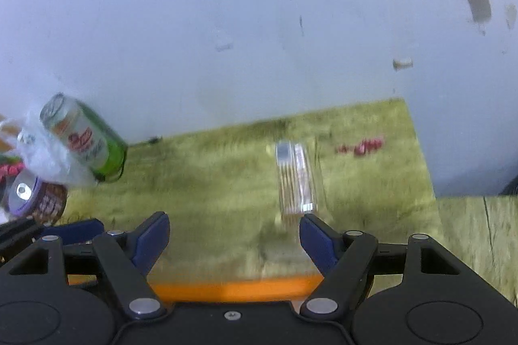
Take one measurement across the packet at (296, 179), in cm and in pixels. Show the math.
Real size ≈ 3.9 cm
Edge pixels: (277, 183), (312, 176)
Size in pixels = √((312 - 277)² + (183 - 176)²) = 36 px
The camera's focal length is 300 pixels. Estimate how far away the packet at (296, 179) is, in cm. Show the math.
Distance from the camera = focal length × real size / size in pixels = 300 × 3.9 / 36 = 32.5 cm
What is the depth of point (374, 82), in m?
0.365
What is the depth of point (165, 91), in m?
0.406
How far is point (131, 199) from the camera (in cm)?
44.7
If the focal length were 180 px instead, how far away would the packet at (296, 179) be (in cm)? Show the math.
Distance from the camera = focal length × real size / size in pixels = 180 × 3.9 / 36 = 19.5 cm
